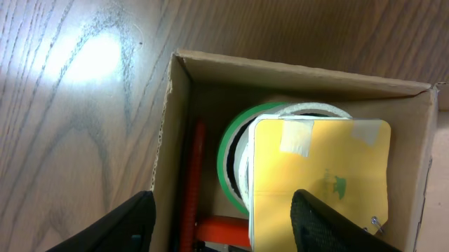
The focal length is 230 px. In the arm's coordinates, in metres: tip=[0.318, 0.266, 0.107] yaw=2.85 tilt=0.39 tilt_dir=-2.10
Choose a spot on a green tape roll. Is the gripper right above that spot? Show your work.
Green tape roll: pixel (231, 146)
Where the gripper would land: (210, 156)
Gap right in the image ≈ 0.012 m
Gap up in the image ≈ 0.017 m
Image right, in the arm's axes = (cos(yaw), sin(yaw)) = (cos(2.85), sin(2.85)) = (-0.958, 0.287)
Image up, in the arm's axes = (-sin(yaw), cos(yaw)) = (-0.287, -0.958)
Move = gap right · image right + gap up · image up = 0.012 · (-0.958, 0.287) + 0.017 · (-0.287, -0.958) = (-0.016, -0.013) m
New position = tip + move = (0.318, 0.266) + (-0.016, -0.013) = (0.302, 0.253) m
Distance to move = √((-0.016)² + (-0.013)²) = 0.021 m
Lined up (within 0.02 m)? 0.021 ≥ 0.02, so no
